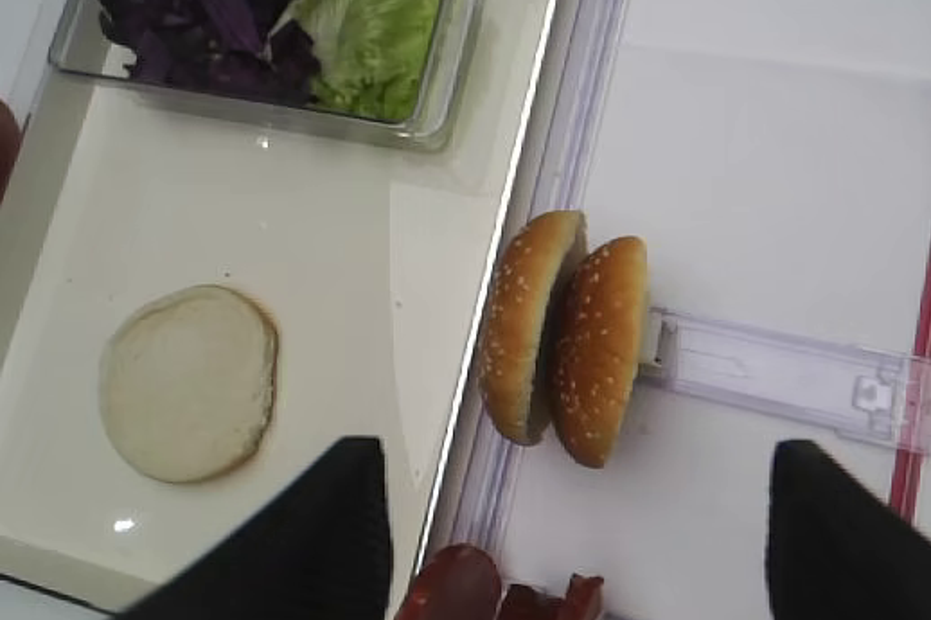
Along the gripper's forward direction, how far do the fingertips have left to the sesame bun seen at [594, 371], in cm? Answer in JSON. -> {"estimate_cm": 17.4}
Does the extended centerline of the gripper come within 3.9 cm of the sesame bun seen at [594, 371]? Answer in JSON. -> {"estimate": false}
